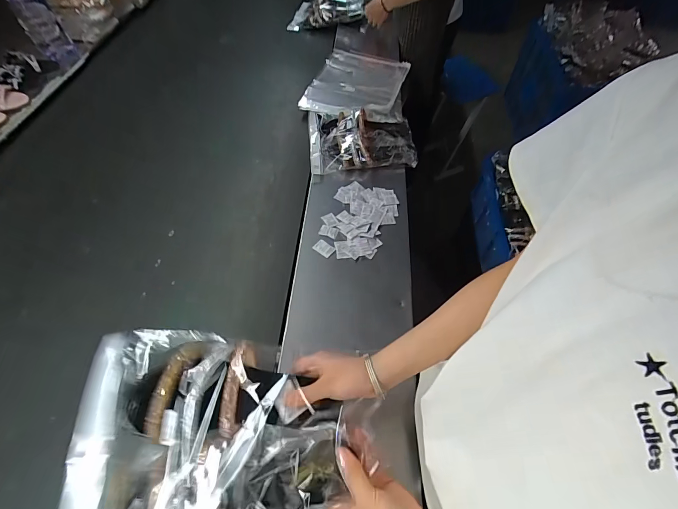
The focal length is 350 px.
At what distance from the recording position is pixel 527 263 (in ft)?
0.907

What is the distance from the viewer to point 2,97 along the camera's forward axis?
3.387 ft

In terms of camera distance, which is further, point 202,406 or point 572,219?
point 202,406

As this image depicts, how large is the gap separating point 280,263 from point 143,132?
62.2 centimetres

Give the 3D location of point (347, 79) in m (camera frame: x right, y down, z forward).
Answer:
(0.029, -0.559, 1.115)

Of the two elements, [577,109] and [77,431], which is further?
[77,431]

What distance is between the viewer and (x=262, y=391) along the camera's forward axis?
1.224 feet

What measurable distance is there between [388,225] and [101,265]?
616 mm

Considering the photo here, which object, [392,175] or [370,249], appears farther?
[392,175]

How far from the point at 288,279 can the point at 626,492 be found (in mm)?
680

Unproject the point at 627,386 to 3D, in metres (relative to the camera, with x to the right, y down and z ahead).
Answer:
(0.163, 0.074, 0.196)

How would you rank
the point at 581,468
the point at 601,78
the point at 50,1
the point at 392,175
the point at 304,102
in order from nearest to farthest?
1. the point at 581,468
2. the point at 392,175
3. the point at 304,102
4. the point at 50,1
5. the point at 601,78

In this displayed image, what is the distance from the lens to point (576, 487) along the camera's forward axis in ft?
0.726

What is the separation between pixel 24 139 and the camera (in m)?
0.958

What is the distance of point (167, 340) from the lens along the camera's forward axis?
1.505 ft

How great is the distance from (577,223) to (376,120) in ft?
2.775

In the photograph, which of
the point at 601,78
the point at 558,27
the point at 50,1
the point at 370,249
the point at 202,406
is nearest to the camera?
the point at 202,406

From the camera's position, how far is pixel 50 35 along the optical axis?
3.877ft

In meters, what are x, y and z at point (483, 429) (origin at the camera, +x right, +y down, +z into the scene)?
(0.124, 0.149, 0.301)

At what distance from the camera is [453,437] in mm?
340

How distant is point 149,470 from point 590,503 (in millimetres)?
418

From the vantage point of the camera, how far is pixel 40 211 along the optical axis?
0.894 m

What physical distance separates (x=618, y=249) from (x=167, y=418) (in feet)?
1.353
